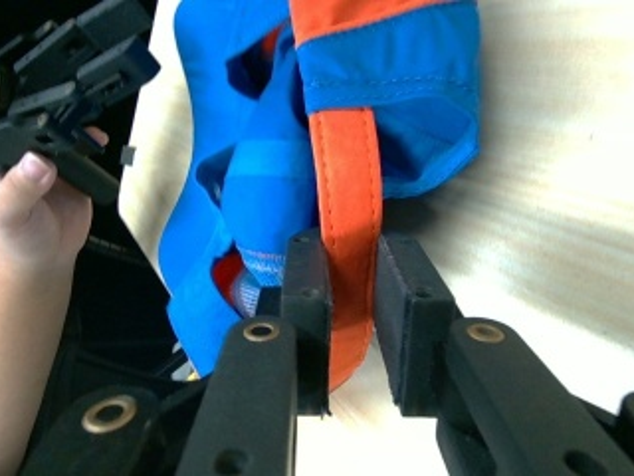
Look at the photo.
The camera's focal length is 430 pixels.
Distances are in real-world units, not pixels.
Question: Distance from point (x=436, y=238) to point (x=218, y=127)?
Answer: About 6.5 in, straight-line.

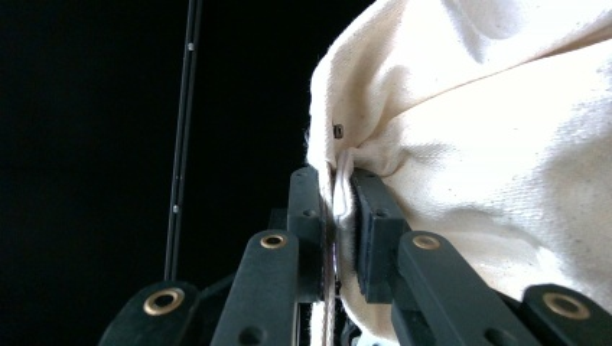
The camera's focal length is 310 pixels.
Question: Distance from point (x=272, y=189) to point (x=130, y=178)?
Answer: About 18.6 in, straight-line.

